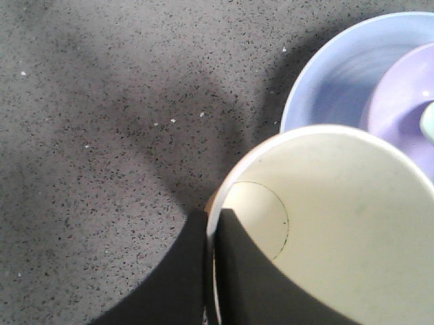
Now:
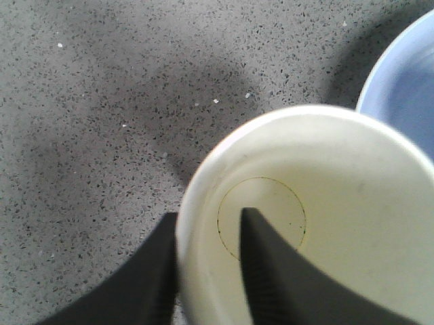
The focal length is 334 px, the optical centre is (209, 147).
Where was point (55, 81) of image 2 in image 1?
[18, 107]
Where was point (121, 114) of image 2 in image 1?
[84, 136]
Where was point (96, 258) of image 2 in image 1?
[62, 274]
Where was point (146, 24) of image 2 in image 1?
[105, 52]
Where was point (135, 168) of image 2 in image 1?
[99, 186]
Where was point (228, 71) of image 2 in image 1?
[183, 93]
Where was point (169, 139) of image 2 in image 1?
[131, 157]
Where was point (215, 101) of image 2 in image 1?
[173, 120]
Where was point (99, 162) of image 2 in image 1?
[63, 182]
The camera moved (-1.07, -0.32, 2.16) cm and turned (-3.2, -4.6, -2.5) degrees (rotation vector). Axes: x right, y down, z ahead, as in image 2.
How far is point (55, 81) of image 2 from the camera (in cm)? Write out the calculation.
Same point in image 1: (18, 107)
Lens distortion: small
Without the rotation = (18, 107) rotated by (3.2, 4.6, 2.5) degrees = (53, 82)
Shift in x = 53 - 55 = -2 px, too small to triangulate
Depth ≈ 24.8 cm
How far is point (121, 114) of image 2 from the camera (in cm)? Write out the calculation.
Same point in image 1: (84, 136)
Lens distortion: small
Without the rotation = (84, 136) rotated by (3.2, 4.6, 2.5) degrees = (114, 113)
Shift in x = 114 - 121 = -7 px, too small to triangulate
Depth ≈ 24.2 cm
